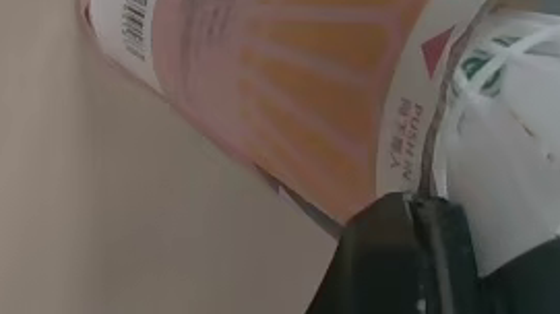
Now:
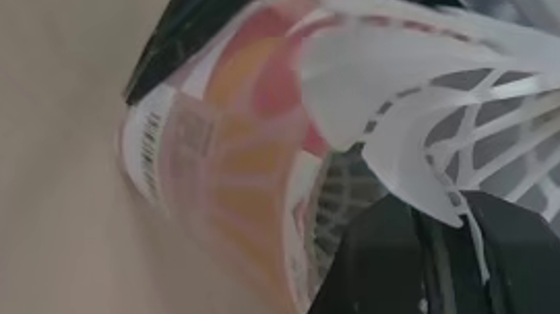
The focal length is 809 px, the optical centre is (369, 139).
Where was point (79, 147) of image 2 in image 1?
out of view
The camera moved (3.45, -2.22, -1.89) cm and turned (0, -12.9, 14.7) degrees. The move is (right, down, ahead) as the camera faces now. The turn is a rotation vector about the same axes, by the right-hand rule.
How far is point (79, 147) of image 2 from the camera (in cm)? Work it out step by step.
Same point in image 1: out of view, so can't triangulate
Depth by eye ~ 23.2 cm
